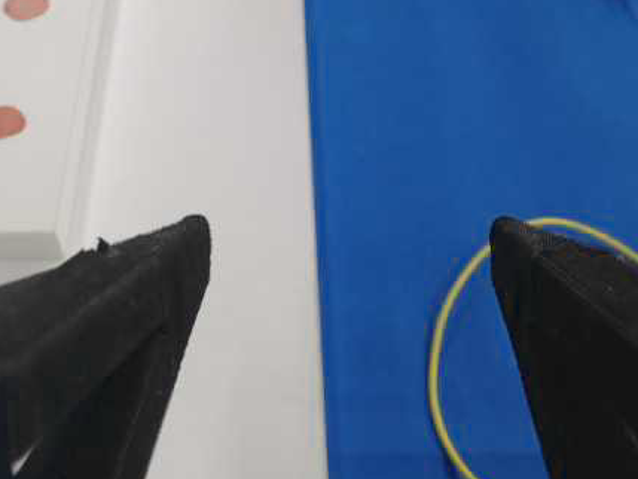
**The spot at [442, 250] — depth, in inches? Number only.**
13.8

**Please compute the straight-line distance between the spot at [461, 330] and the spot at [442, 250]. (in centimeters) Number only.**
3.4

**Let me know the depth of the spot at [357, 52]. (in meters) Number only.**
0.411

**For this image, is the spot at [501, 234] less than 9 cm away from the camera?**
No

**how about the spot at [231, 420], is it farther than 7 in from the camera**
Yes

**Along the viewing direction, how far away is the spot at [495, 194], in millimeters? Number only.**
364

